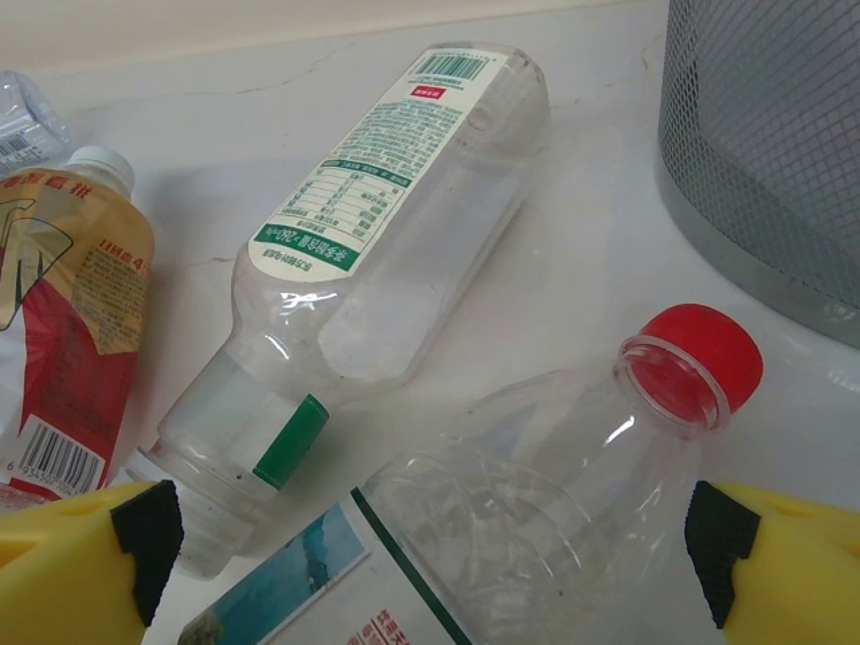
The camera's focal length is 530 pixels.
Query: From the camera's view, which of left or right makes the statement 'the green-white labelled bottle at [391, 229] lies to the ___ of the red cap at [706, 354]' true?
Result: left
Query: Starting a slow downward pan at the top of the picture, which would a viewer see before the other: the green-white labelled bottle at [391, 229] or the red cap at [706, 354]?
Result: the green-white labelled bottle
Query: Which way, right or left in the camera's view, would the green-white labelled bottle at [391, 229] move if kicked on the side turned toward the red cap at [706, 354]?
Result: left
